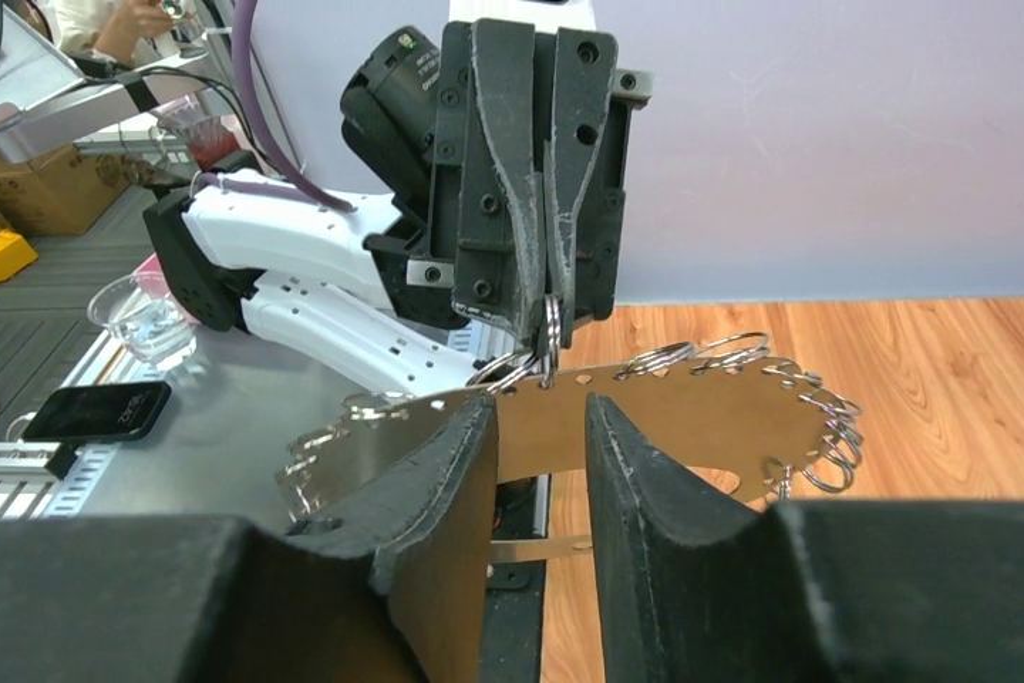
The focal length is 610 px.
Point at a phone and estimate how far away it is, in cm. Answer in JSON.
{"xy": [113, 411], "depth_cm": 66.9}
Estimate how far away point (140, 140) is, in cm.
113.6
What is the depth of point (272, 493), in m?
0.60
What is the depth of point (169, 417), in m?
0.68
